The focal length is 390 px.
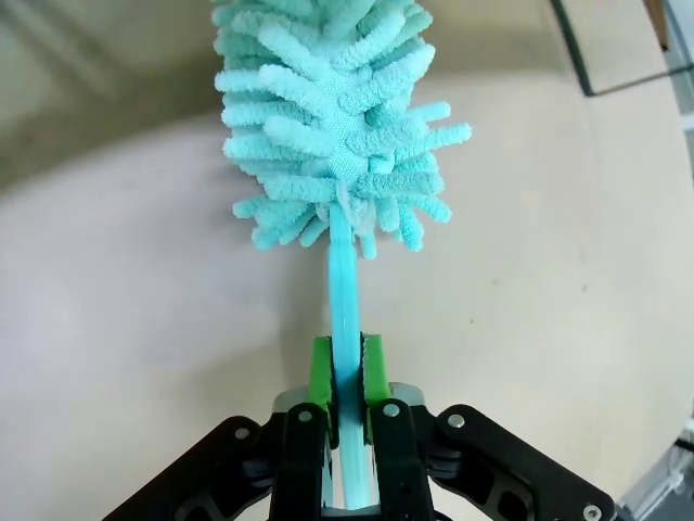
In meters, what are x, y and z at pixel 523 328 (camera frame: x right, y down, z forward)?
(0.107, 0.038, 0.221)

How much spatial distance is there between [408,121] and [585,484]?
113 mm

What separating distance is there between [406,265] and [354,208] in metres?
0.08

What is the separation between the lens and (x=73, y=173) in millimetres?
145

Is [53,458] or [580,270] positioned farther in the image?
[580,270]

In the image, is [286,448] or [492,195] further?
[492,195]

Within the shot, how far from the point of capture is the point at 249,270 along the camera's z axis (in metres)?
0.17

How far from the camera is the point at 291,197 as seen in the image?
11.9 cm

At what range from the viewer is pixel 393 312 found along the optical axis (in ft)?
0.64

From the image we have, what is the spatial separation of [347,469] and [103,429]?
0.12 m

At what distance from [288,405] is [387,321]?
8.8 centimetres

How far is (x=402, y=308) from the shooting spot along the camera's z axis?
19.6cm

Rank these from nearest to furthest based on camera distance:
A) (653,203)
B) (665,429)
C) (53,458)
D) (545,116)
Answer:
(53,458), (545,116), (653,203), (665,429)

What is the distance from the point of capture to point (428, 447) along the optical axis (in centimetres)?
9.7

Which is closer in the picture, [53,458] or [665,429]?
[53,458]

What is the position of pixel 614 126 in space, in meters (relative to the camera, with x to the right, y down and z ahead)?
(0.205, -0.107, 0.240)

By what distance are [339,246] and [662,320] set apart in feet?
1.09

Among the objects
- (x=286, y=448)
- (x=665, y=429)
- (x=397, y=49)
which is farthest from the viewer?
(x=665, y=429)

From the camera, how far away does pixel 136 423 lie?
6.31 inches

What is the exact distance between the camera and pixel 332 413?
0.395 ft

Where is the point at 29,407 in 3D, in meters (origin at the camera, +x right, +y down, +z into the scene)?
(-0.160, 0.071, 0.142)

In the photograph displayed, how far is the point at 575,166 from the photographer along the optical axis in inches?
8.94

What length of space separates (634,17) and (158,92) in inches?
16.39
